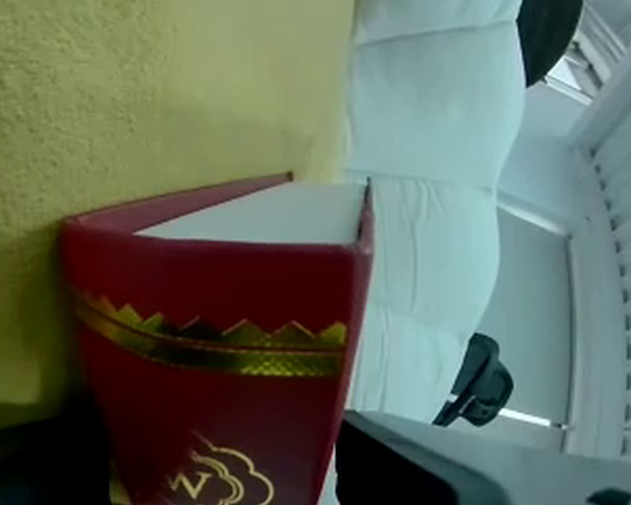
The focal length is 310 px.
**In this photo, does the point at (x=351, y=128) lie less than 70 centimeters from the point the shot was taken from?**
Yes

**The point at (x=370, y=359) — depth?**
38 centimeters

**From where the camera sits, does the point at (x=495, y=323) lie nearer than the point at (x=476, y=47)?**
No

**Depth of the point at (x=460, y=103) from the viewer?**
35 centimeters

